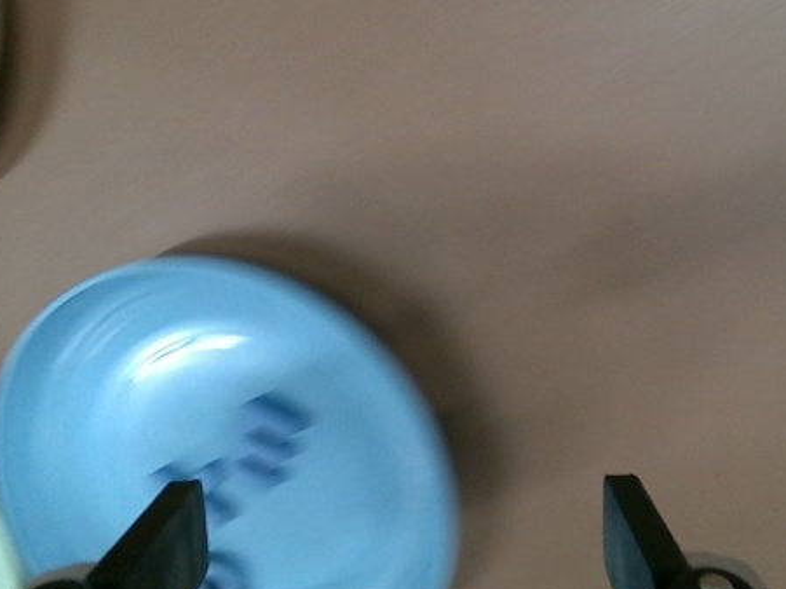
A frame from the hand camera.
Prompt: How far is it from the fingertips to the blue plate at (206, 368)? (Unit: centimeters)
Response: ~14 cm.

